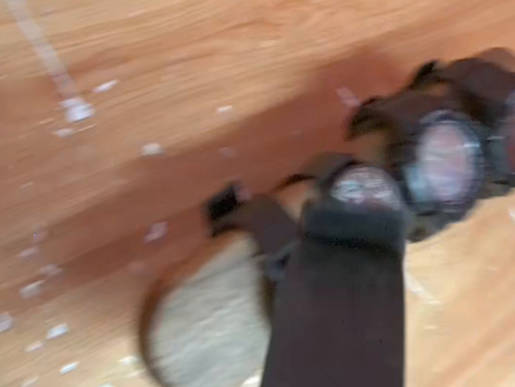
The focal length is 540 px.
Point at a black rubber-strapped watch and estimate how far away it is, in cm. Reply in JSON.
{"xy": [436, 164], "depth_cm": 24.8}
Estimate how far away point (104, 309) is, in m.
0.268
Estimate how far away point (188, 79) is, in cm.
32.7
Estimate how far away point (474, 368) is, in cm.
33.3
